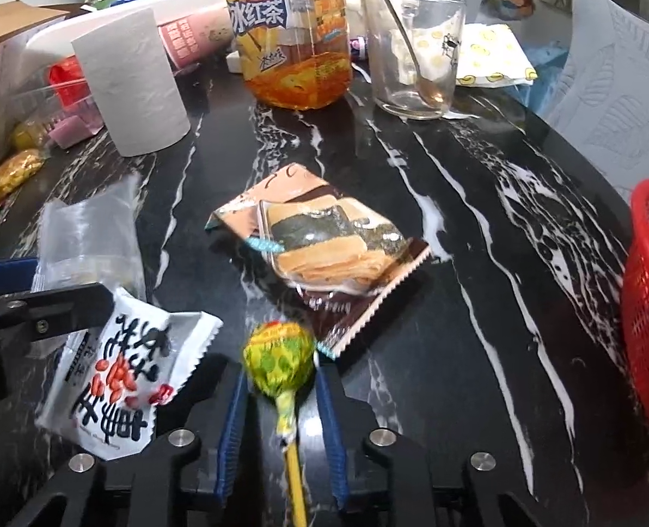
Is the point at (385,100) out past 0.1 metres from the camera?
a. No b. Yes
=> b
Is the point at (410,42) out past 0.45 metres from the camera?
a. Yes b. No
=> b
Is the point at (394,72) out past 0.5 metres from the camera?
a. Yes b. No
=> b
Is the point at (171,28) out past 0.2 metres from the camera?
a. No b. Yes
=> b
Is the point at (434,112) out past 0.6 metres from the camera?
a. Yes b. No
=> b
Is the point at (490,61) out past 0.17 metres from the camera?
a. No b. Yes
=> b
